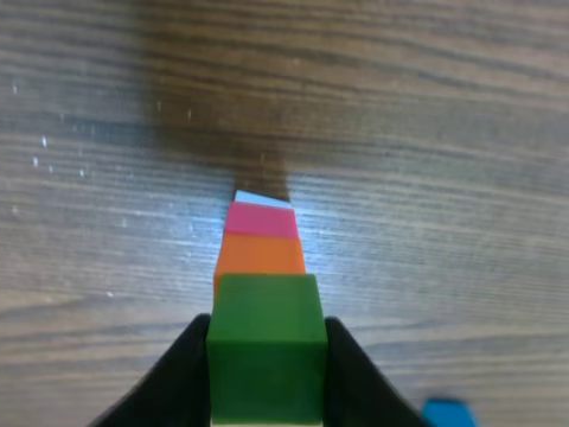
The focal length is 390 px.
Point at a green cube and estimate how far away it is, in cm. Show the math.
Pixel: (264, 313)
Edge pixels: (206, 349), (326, 349)
Size in the image = 326 − 206 = 120 px
Actual size ≈ 2.6 cm
Depth = focal length × actual size / size in the image = 390 × 2.6 / 120 = 8.4 cm
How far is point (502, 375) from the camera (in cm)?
22.1
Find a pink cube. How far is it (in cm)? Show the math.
Pixel: (261, 220)
Edge pixels: (228, 216), (295, 224)
Size in the image = √((295 − 228)² + (224 − 216)²) = 67 px
Actual size ≈ 2.7 cm
Depth = focal length × actual size / size in the image = 390 × 2.7 / 67 = 15.7 cm
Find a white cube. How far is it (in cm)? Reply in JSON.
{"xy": [257, 197], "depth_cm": 17.6}
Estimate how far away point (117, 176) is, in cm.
17.4
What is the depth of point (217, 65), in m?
0.156
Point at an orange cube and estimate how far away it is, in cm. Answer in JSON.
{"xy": [261, 254], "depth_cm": 12.8}
